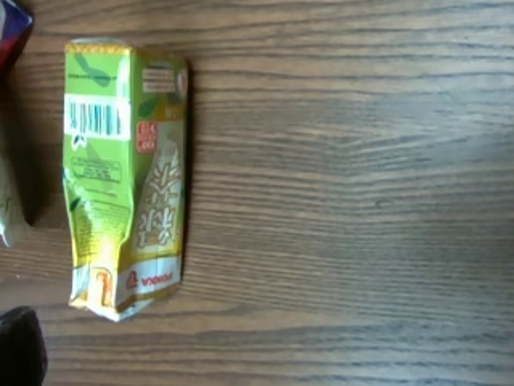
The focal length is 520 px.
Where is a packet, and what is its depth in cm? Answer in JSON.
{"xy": [124, 148], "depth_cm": 24.2}
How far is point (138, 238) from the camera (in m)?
0.266
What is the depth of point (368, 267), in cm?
25.8
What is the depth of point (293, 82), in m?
0.267
